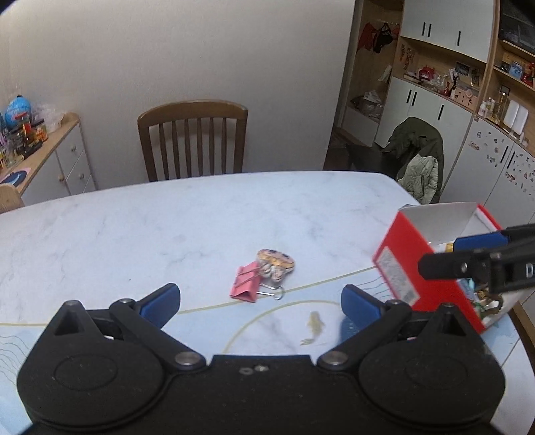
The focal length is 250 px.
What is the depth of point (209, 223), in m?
0.41
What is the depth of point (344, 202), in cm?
49.6
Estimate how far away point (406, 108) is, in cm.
187.9
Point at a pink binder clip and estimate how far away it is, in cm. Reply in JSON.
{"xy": [247, 283], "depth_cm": 30.8}
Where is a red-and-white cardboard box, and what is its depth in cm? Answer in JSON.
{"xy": [428, 227], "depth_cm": 37.1}
